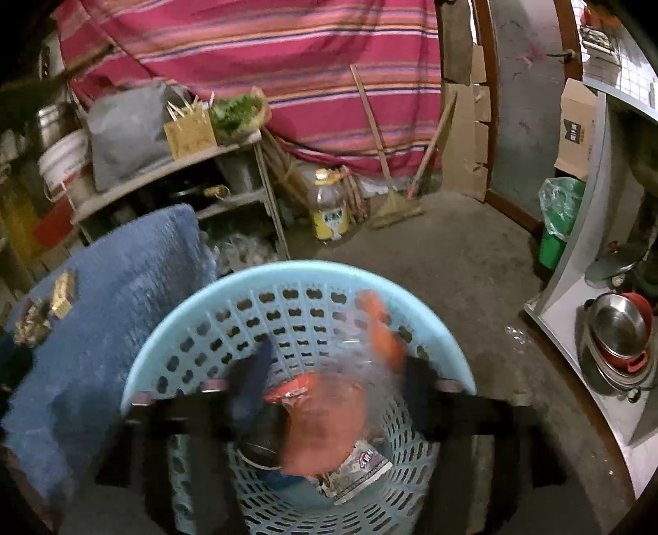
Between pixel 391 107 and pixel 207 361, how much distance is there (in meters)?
1.333

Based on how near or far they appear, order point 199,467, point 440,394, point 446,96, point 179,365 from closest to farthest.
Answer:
point 199,467
point 440,394
point 179,365
point 446,96

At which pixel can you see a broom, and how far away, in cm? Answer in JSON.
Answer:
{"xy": [395, 206], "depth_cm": 123.0}

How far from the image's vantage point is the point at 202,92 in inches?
30.45

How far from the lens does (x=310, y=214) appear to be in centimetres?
110.0

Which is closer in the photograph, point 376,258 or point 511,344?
point 511,344

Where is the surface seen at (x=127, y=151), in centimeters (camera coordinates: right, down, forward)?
(-70.1, -41.0, 59.3)

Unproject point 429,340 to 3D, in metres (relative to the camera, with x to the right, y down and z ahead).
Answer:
(0.071, 0.050, 0.168)

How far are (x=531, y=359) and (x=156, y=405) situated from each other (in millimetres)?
903

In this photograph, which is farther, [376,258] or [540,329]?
[376,258]

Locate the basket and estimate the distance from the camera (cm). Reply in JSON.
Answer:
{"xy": [296, 274], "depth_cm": 23.0}

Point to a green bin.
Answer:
[557, 222]

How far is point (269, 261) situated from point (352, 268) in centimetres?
86.9

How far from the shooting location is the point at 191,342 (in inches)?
8.06

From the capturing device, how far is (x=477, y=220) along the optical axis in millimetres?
1173

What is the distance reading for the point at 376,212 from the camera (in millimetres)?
1258

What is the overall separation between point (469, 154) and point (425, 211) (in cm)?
48.2

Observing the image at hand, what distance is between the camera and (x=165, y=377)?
6.82 inches

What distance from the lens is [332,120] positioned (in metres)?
1.066

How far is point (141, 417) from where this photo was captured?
54 mm
